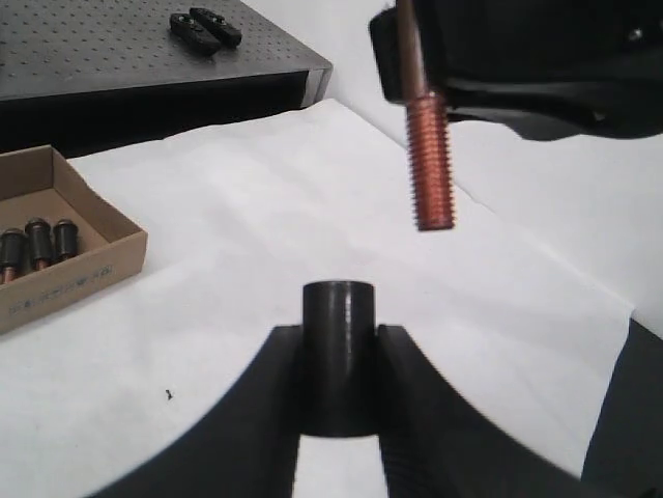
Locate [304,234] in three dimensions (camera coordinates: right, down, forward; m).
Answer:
(-0.033, 0.010, 0.587)

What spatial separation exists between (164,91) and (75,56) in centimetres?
10.4

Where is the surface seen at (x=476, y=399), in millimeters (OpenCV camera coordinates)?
(135, 163, 485)

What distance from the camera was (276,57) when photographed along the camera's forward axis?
83.0 cm

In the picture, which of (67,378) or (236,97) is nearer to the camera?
(67,378)

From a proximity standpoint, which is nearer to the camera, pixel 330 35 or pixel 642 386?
pixel 642 386

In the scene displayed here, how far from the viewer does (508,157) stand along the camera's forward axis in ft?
2.456

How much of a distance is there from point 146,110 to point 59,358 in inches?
14.22

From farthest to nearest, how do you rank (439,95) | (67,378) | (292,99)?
(292,99) → (67,378) → (439,95)

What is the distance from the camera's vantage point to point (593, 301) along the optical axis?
2.264ft

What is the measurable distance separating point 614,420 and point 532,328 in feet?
0.394

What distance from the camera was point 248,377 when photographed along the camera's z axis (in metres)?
0.091

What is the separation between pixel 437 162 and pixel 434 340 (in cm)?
45.1

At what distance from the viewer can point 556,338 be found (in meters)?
0.600

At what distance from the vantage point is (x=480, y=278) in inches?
25.19

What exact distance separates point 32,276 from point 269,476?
36.1 cm

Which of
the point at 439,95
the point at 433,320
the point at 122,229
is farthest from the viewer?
the point at 433,320

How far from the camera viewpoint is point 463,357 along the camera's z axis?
0.524 meters

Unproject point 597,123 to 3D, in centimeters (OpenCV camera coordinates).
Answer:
(7.1, -2.7, 13.8)

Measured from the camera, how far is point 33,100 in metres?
0.529

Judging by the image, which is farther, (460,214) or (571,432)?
(460,214)

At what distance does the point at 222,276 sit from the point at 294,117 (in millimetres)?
379

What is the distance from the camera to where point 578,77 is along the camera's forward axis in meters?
0.110
